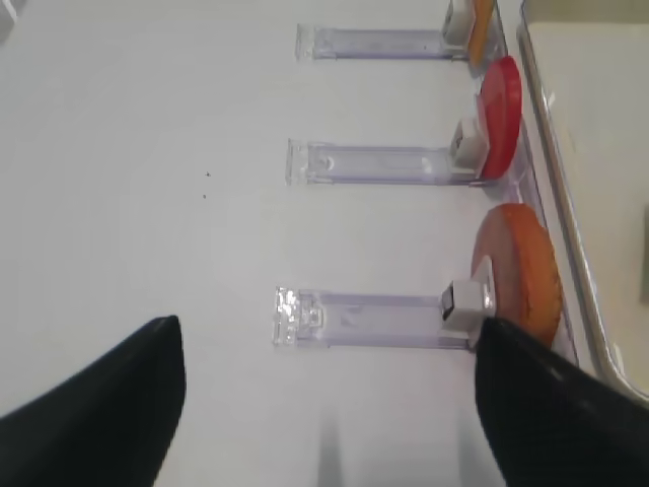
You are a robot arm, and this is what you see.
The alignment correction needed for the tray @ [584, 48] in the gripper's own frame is 9.3 in right and 2.0 in up.
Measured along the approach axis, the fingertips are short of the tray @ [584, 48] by 14.7 in.
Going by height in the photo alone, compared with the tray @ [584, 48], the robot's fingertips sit lower.
